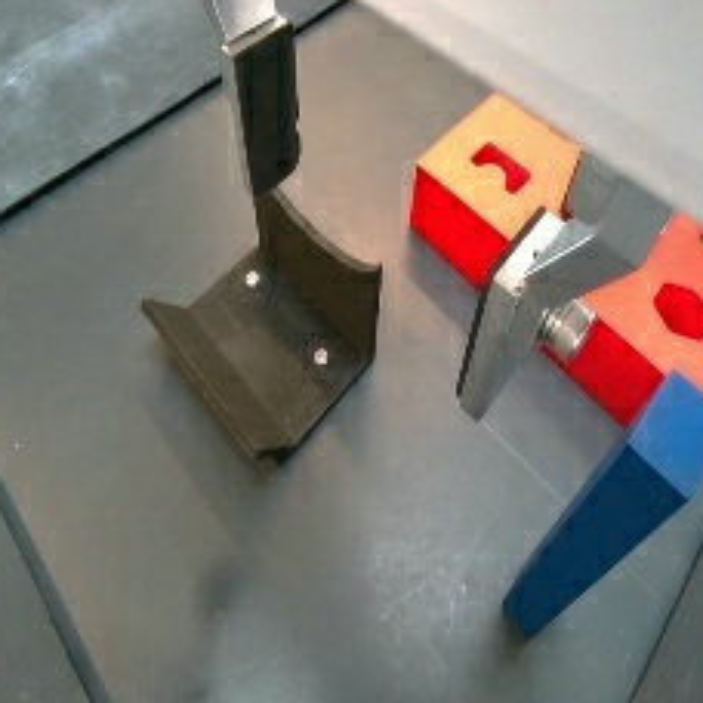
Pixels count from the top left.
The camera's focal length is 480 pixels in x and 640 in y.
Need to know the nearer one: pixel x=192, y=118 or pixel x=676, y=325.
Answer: pixel x=676, y=325
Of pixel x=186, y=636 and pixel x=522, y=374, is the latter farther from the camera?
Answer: yes
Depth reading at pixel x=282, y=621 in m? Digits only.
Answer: 0.269
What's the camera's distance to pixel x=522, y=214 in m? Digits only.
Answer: 0.342
